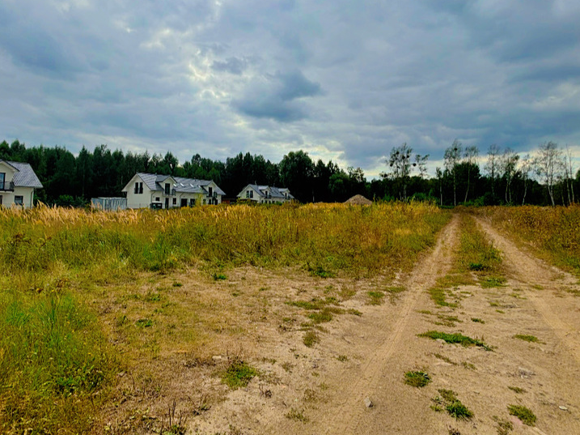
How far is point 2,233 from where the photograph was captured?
7.36m

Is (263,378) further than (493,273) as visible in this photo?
No

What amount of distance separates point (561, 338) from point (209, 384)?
16.2ft

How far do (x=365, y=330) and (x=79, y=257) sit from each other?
22.5 feet

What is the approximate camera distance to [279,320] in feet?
16.6

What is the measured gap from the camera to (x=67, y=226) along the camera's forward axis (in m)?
8.95

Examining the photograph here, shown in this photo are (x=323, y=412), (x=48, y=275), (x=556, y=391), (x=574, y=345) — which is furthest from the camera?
(x=48, y=275)

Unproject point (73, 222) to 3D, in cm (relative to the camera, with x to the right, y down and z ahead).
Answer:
(-704, 15, 933)

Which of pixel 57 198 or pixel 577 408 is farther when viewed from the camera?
pixel 57 198

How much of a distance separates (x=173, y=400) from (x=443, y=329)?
4.00 meters

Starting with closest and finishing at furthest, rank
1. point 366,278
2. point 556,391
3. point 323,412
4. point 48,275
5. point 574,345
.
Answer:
point 323,412
point 556,391
point 574,345
point 48,275
point 366,278

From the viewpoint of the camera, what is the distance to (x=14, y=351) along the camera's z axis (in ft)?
9.56

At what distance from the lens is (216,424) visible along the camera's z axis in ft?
8.97

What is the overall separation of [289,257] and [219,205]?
7.08 metres

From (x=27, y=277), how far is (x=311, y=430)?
18.8 ft

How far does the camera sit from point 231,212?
1219 cm

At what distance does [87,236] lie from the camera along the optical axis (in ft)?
27.6

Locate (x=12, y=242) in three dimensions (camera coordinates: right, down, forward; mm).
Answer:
(-6504, 588, 6630)

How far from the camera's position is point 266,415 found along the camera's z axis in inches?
116

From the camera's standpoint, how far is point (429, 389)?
3536mm

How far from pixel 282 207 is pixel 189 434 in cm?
1364

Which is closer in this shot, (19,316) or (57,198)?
(19,316)

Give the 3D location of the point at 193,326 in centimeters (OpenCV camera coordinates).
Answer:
(-142, 152, 453)
